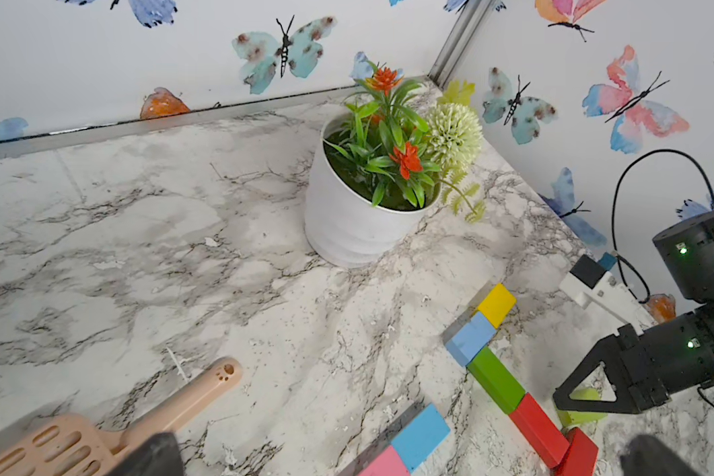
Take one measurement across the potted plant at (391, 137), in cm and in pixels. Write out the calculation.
Physical size ≈ 15.9 cm
Edge pixels: (391, 69), (393, 245)
Size in pixels = √((393 - 391)² + (245 - 69)²) = 176 px
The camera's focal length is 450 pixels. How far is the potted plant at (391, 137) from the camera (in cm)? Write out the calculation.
Distance from the camera = focal length × physical size / size in pixels = 450 × 15.9 / 176 = 40.7 cm
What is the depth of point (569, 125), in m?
0.783
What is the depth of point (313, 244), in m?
0.478
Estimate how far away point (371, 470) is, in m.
0.358
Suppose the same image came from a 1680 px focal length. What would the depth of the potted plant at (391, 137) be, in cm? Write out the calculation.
Distance from the camera = focal length × physical size / size in pixels = 1680 × 15.9 / 176 = 151.8 cm
